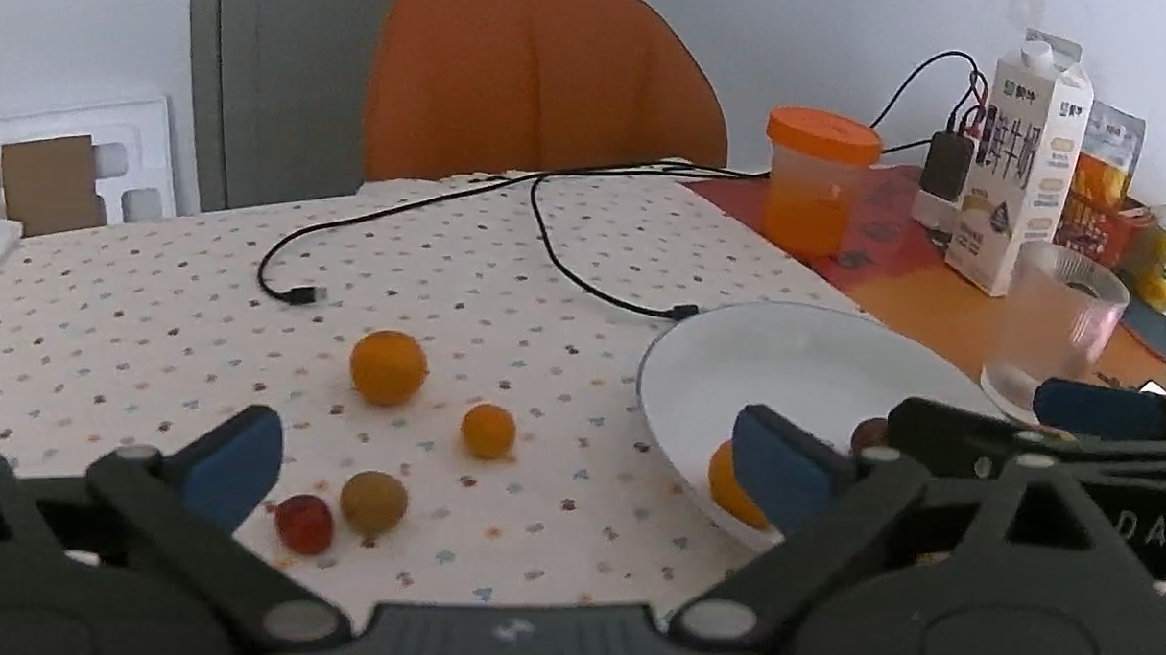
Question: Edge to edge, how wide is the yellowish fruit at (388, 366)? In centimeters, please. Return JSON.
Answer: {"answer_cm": 3.8}

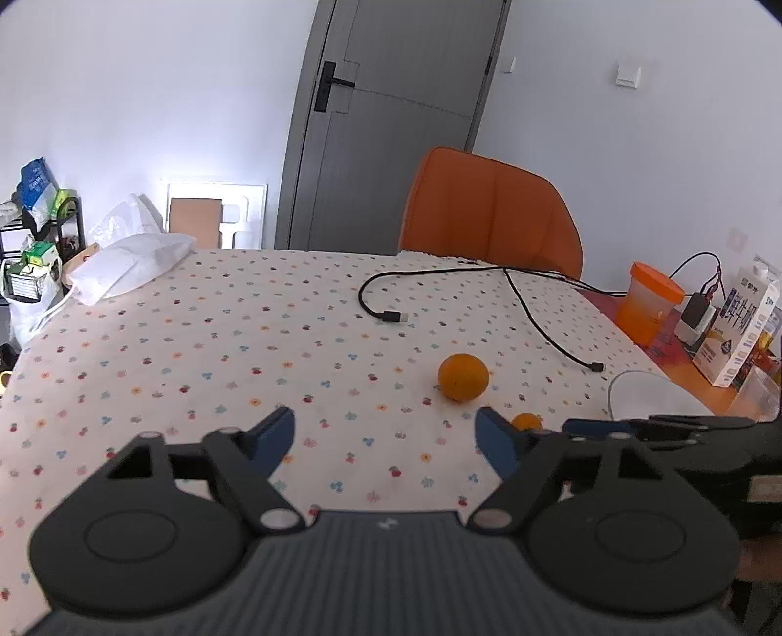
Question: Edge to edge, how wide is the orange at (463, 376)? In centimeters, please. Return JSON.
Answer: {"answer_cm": 3.9}

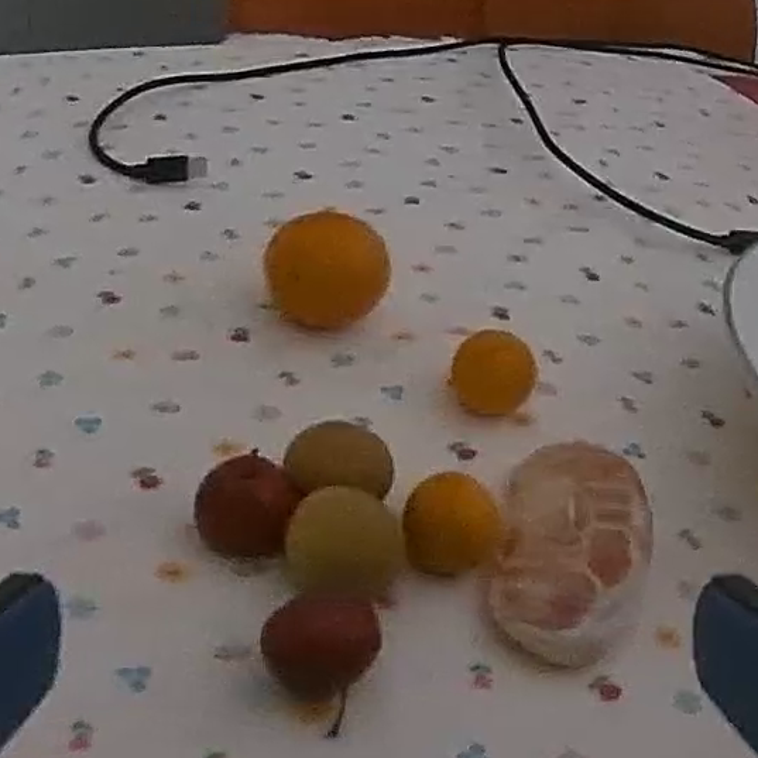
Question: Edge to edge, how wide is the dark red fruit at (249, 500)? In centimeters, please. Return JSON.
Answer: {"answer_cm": 2.2}

